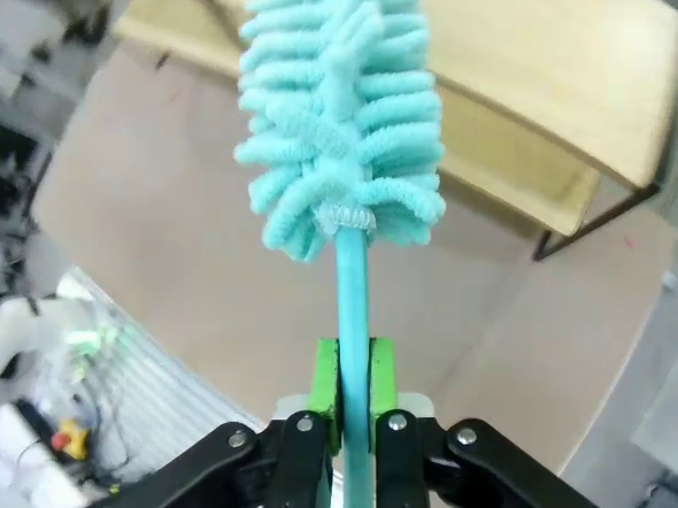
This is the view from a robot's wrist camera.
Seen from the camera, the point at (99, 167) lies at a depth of 762 millimeters.
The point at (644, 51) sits 232 millimeters from the camera.
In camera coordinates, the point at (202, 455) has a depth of 94 millimeters.
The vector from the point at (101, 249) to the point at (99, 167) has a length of 181 millimeters.
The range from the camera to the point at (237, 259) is 655 millimeters.
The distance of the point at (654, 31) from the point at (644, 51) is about 30 millimeters.
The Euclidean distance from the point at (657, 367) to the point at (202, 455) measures 1692 millimeters.
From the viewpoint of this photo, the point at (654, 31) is 230 millimeters away.
